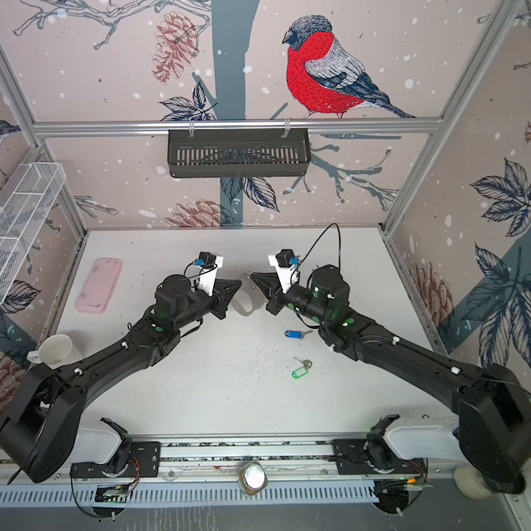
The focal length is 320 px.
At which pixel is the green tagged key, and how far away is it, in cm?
(300, 372), 88.3 cm
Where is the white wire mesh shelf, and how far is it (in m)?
(23, 207), 0.879 m
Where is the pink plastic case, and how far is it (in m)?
(95, 296), 1.030 m
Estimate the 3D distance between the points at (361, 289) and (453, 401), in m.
0.638
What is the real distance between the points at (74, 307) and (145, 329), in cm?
50.0
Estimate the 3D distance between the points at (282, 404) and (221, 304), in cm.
34.7
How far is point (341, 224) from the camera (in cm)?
129.0
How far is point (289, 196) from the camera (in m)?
1.196
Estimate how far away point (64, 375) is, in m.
0.463
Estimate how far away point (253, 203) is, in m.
1.226
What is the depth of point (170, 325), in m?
0.652
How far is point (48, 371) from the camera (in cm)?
45.8
